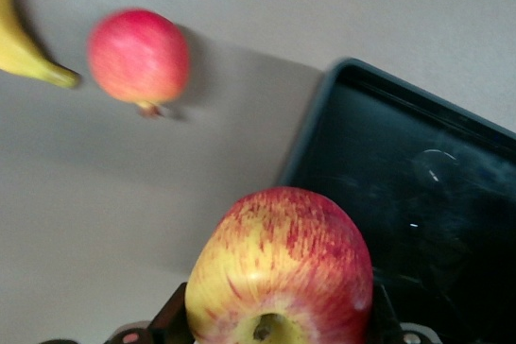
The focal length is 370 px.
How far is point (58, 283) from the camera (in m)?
0.41
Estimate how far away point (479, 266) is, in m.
0.42
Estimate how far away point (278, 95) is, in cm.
36.2
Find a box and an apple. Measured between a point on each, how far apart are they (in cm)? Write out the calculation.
Box: pixel (472, 216), depth ≈ 40.7 cm
Apple: pixel (280, 286), depth ≈ 11.9 cm
Offset across the image ≈ 19.5 cm
Depth offset = 40.7 - 11.9 = 28.8 cm
Distance = √(offset across the image² + depth offset²) = √(19.5² + 28.8²) = 34.8 cm
